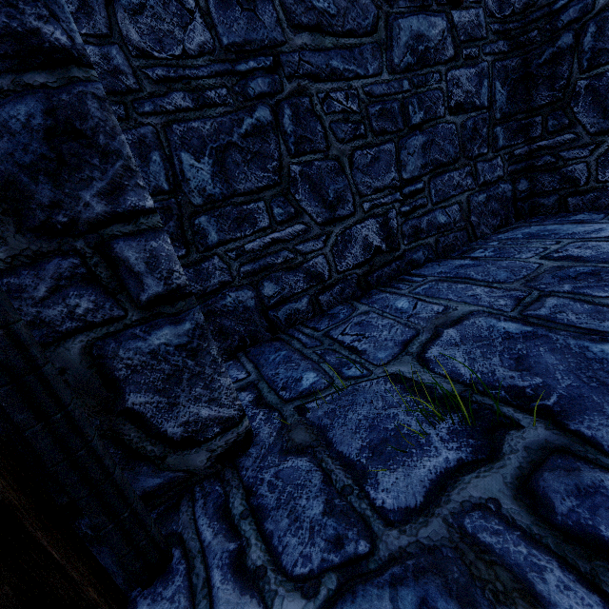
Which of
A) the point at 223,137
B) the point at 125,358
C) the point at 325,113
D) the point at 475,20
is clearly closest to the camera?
the point at 125,358

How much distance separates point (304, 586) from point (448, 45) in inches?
224

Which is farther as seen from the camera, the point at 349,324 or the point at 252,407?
the point at 349,324

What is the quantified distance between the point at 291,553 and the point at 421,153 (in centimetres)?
454

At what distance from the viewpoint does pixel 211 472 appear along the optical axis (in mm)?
1936

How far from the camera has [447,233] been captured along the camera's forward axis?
464 centimetres

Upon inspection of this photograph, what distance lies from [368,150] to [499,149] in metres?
2.50

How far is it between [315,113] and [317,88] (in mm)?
264

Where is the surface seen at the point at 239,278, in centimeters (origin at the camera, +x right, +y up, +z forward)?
(-73, 29, 341)

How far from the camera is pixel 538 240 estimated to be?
4137 mm

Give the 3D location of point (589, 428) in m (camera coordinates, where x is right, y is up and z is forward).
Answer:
(1.41, -0.62, 1.51)

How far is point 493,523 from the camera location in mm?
1258

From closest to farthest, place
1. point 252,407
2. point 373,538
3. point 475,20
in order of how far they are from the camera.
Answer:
point 373,538
point 252,407
point 475,20

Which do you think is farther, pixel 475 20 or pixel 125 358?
pixel 475 20

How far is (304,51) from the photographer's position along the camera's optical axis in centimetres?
327

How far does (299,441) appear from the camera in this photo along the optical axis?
78.8 inches

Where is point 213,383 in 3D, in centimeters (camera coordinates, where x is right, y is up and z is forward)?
(-55, -48, 186)

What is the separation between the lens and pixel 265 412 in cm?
238

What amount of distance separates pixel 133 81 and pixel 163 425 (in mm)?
2922

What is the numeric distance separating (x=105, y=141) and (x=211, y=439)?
1.71m

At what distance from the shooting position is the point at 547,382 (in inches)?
73.0

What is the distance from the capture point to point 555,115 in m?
4.54
